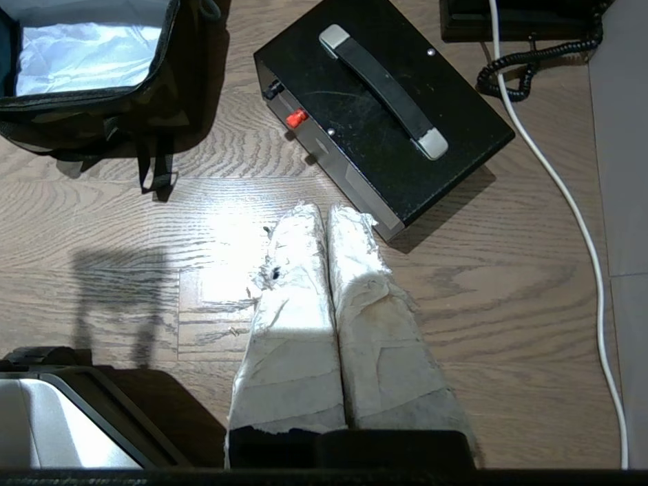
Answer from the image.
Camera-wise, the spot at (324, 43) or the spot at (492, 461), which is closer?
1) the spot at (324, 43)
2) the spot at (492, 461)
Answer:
1)
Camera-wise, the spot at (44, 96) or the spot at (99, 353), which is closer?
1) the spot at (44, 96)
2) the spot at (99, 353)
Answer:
1)
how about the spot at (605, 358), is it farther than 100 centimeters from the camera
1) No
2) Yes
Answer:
1)
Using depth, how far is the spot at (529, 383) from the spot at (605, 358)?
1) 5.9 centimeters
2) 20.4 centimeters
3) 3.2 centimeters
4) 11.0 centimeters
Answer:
4)
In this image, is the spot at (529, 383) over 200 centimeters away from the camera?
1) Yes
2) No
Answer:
2)
